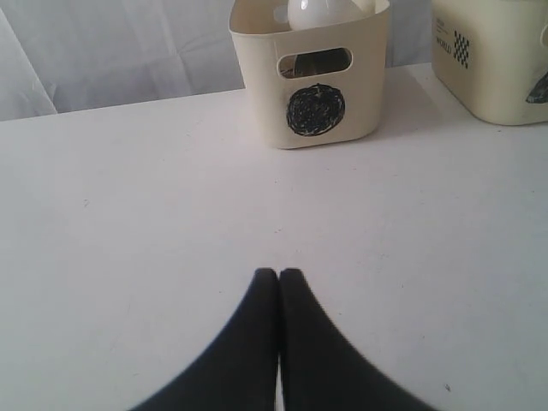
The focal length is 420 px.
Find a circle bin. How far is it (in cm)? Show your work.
Position in the image: (326, 100)
Endpoints: (242, 74), (384, 74)
Span in the image = 384 − 242 = 142 px
Actual span ≈ 15.8 cm
Depth = focal length × actual span ÷ span in the image = 420 × 15.8 ÷ 142 = 46.7 cm
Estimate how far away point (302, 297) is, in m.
0.098
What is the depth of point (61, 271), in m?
0.389
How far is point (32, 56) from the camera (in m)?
0.748
